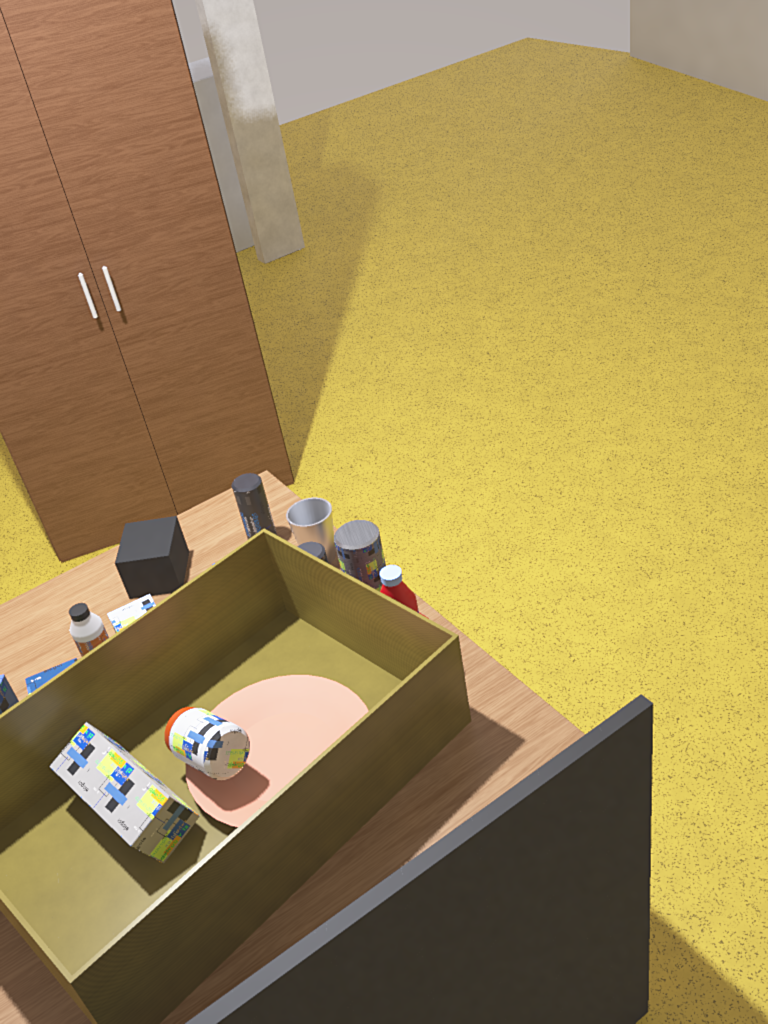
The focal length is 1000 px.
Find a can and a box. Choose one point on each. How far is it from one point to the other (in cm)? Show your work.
Can: at (253, 504), depth ≈ 173.5 cm
Box: at (152, 557), depth ≈ 168.8 cm
Offset in the image plane ≈ 18.6 cm
Depth offset = 173.5 - 168.8 = 4.7 cm
Straight-line distance = sqrt(offset in the image plane^2 + depth offset^2) = sqrt(18.6^2 + 4.7^2) = 19.2 cm
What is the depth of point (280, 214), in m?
4.326
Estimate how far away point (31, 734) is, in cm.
136.6
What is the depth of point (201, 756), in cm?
130.9
